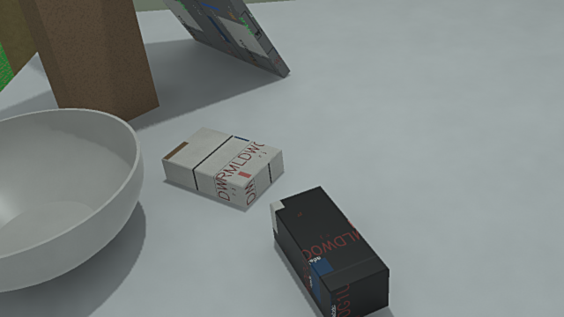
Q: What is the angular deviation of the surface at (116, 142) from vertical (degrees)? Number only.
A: 18
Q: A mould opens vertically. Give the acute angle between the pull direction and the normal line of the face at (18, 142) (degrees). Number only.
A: 72
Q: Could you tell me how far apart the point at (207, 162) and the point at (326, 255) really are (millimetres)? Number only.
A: 143
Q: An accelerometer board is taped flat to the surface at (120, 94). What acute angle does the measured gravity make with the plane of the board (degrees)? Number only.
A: 0
